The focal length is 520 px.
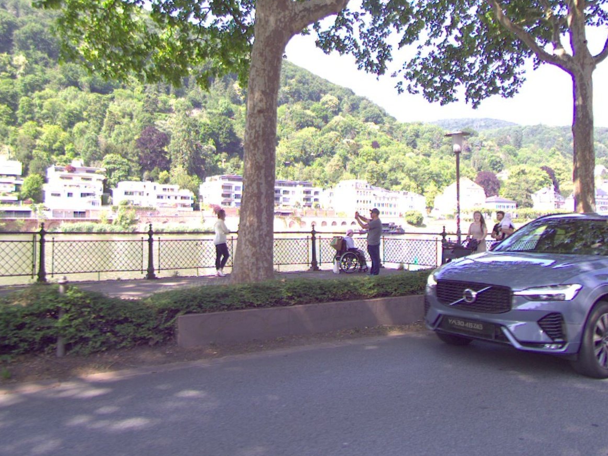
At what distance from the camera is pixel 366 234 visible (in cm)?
1347

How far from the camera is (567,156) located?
14647mm

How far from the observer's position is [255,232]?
342 inches

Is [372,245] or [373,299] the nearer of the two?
[373,299]

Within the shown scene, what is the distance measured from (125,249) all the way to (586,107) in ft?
41.1

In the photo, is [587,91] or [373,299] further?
[587,91]

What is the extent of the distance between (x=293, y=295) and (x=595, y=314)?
329 centimetres

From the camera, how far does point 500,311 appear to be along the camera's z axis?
19.3 ft

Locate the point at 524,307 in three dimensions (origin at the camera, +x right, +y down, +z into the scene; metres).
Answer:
(2.33, 0.81, 5.78)

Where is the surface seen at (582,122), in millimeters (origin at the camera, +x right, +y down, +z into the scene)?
(7311, -2694, 14384)

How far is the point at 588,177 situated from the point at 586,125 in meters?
1.37

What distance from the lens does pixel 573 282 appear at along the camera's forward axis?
565 cm

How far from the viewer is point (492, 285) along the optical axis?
6.05 m

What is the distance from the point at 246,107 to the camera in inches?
338

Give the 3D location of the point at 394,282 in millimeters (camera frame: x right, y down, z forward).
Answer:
(1331, 779, 7937)

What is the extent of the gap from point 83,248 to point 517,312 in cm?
922

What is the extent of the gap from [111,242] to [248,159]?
16.4ft

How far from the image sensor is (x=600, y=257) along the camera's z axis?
5965mm

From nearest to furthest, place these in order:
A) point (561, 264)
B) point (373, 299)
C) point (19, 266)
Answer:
point (561, 264) → point (373, 299) → point (19, 266)

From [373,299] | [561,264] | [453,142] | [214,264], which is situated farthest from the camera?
[453,142]

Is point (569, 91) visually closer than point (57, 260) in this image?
No

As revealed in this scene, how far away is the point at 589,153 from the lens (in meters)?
14.6

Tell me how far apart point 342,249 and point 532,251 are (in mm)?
7585
